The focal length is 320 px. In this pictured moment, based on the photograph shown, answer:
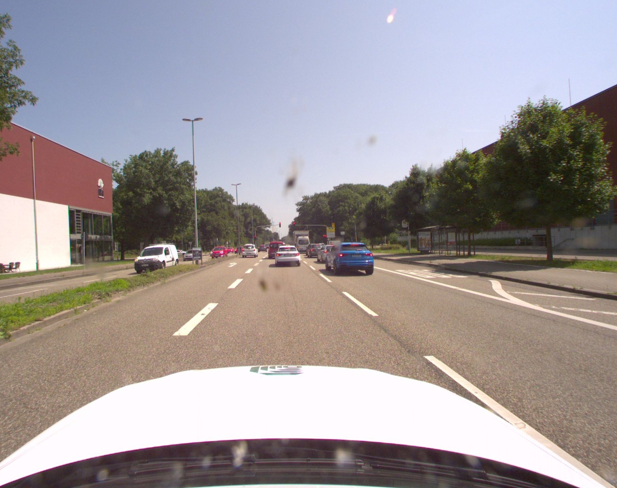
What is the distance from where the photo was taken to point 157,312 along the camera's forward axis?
7.04 meters

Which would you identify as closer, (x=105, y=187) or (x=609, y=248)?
(x=609, y=248)

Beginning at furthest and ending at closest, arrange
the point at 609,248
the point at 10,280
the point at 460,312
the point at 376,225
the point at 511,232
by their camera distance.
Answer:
the point at 376,225, the point at 511,232, the point at 609,248, the point at 10,280, the point at 460,312

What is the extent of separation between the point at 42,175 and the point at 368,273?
36353 mm

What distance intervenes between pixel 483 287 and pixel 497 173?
29.6 feet

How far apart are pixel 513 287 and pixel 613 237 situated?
2064 centimetres

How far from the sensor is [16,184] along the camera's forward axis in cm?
2802

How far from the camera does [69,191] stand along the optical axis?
35.8 meters

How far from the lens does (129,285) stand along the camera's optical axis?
10200 mm

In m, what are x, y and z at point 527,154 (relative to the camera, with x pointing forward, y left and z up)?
(16.58, -10.23, 4.18)

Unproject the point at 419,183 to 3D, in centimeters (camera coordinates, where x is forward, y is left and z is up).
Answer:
(3203, -1027, 567)

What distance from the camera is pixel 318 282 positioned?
1275 centimetres

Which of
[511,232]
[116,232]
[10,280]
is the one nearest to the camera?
[10,280]

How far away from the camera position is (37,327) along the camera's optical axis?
213 inches

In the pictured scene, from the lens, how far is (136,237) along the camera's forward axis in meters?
57.9

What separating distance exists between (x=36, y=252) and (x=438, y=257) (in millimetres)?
38024

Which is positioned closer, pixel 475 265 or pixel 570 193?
pixel 570 193

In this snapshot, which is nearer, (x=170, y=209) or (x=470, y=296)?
(x=470, y=296)

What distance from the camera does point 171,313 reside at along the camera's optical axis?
694 centimetres

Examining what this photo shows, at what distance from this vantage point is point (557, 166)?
16699 mm

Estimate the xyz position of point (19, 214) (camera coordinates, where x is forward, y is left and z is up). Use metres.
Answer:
(28.22, 28.40, 2.88)

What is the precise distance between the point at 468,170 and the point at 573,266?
36.4ft

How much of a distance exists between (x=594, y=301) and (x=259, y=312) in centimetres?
844
